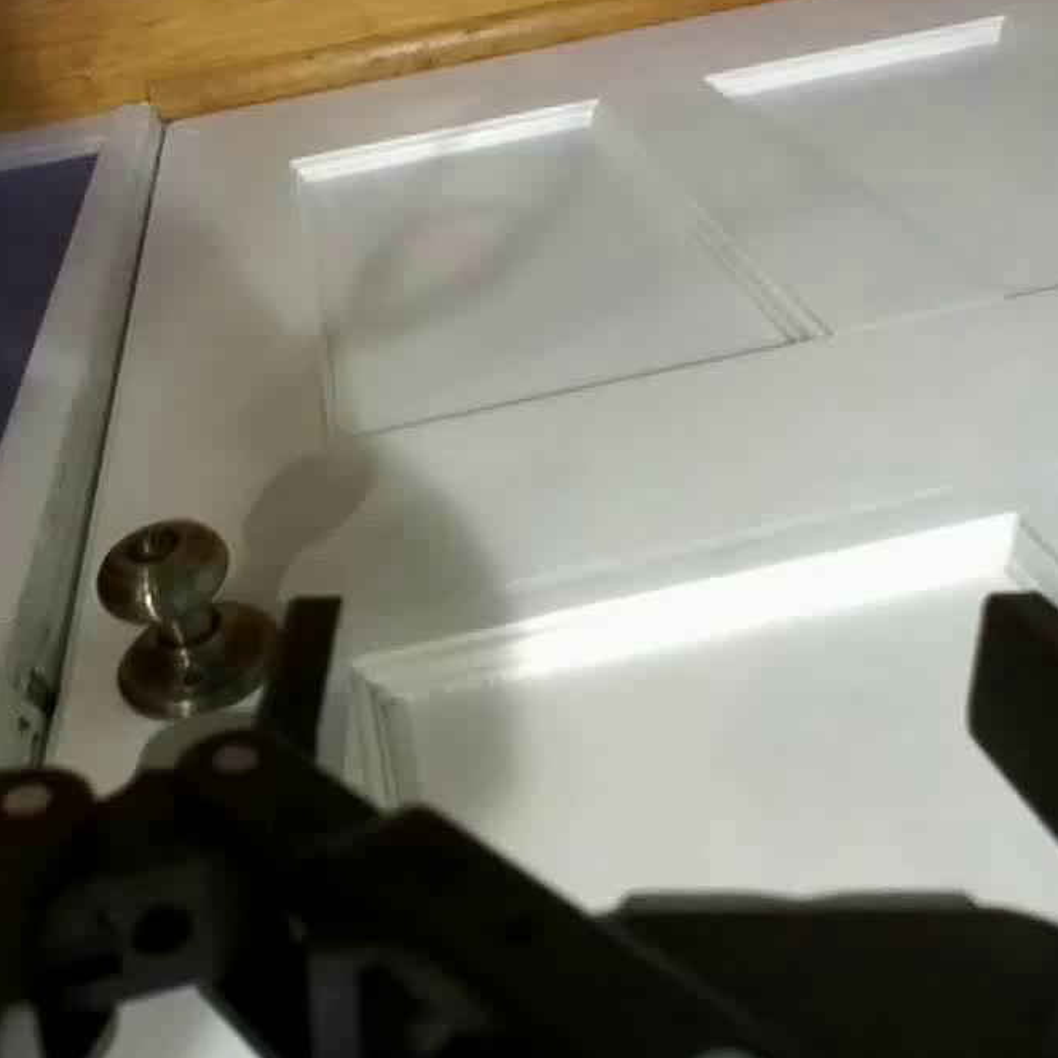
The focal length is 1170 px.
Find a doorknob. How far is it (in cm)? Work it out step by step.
Pixel: (192, 671)
Edge pixels: (165, 520), (208, 710)
Apparent size = sqrt((208 - 165)**2 + (710 - 520)**2) = 195 px
Actual size ~ 7.7 cm
Depth = focal length * actual size / apparent size = 1170 * 7.7 / 195 = 46.2 cm
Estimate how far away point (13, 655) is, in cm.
48.5
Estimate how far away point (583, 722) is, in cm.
44.5
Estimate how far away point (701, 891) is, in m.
0.384
